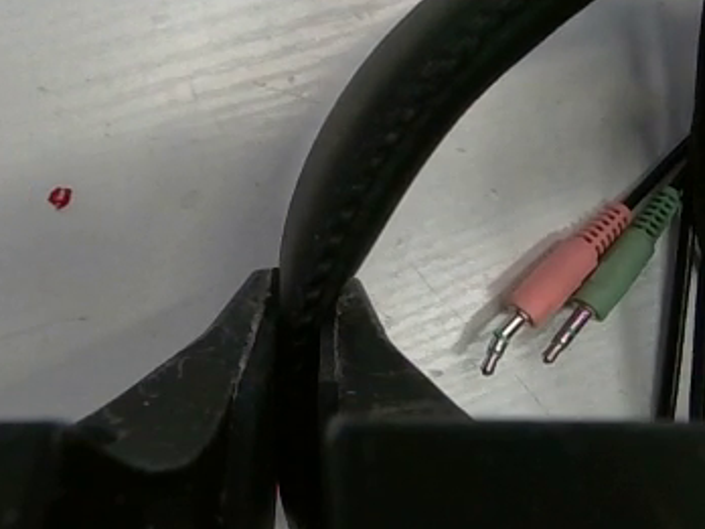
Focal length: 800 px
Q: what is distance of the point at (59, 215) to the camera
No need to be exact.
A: ~6 in.
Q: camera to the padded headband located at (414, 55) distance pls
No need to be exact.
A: ~4 in.
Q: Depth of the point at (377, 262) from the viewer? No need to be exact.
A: ~7 in.
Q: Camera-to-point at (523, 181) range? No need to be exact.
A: ~7 in.
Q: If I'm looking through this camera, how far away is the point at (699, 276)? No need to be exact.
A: ~7 in.
